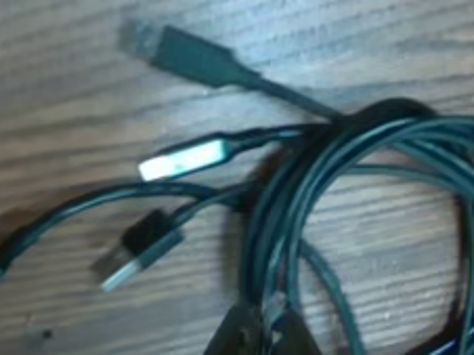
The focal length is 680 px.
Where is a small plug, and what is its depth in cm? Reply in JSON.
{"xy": [152, 236], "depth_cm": 23.1}
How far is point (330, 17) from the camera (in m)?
0.247
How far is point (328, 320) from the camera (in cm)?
24.6
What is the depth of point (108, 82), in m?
0.233
